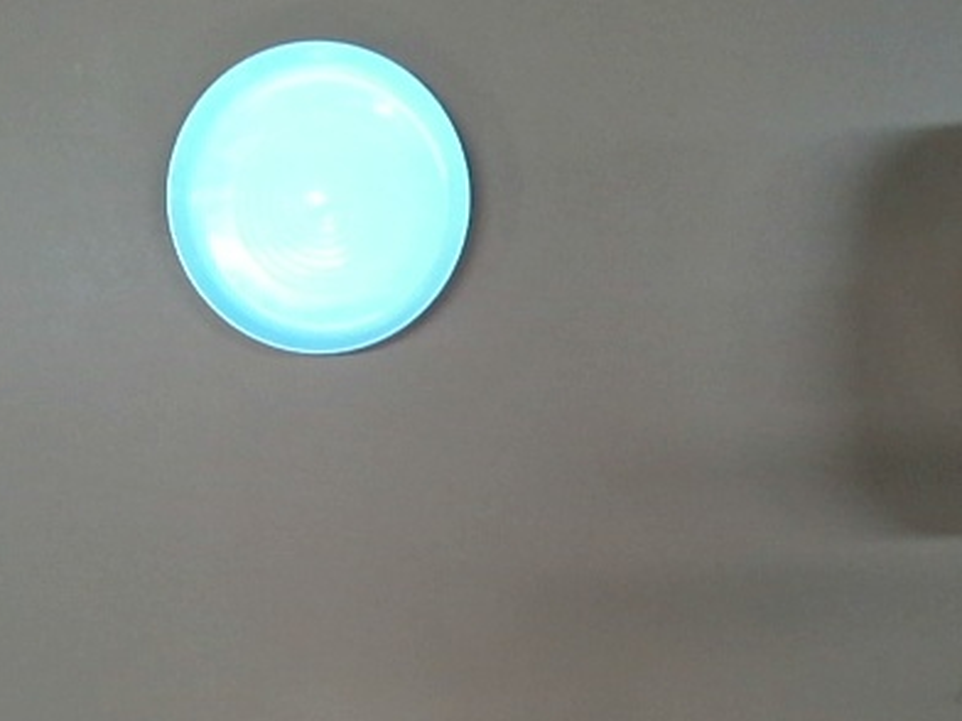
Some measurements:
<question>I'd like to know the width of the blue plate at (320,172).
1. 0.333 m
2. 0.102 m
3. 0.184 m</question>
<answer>3</answer>
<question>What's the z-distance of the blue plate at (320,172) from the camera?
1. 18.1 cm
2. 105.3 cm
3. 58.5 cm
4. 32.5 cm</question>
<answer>3</answer>
